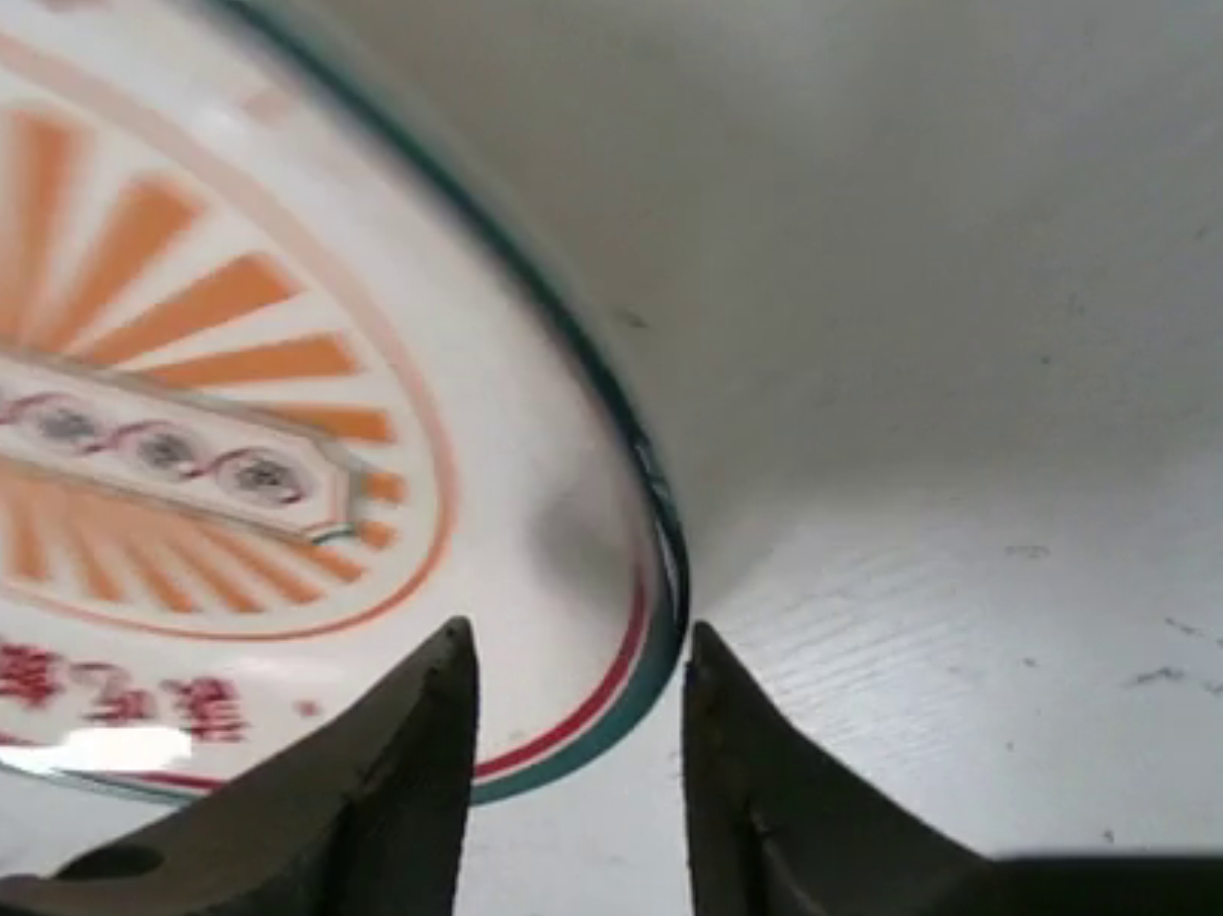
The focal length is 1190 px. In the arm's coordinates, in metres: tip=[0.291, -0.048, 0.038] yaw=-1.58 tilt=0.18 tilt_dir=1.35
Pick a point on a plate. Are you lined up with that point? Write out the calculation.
Plate: pixel (113, 389)
Where the gripper would land: (620, 487)
Gap right in the picture ≈ -0.072 m
Gap up in the picture ≈ 0.010 m
Picture right, in the arm's axes = (cos(yaw), sin(yaw)) = (cos(-1.58), sin(-1.58)) = (-0.009, -1.000)
Picture up, in the arm's axes = (-sin(yaw), cos(yaw)) = (1.000, -0.009)
Move = gap right · picture right + gap up · picture up = -0.072 · (-0.009, -1.000) + 0.010 · (1.000, -0.009) = (0.011, 0.072) m
Goal = tip + move = (0.291, -0.048) + (0.011, 0.072) = (0.302, 0.024) m
Length of the move = √(0.011² + 0.072²) = 0.073 m
Lined up (within 0.02 m)? 0.073 ≥ 0.02, so no
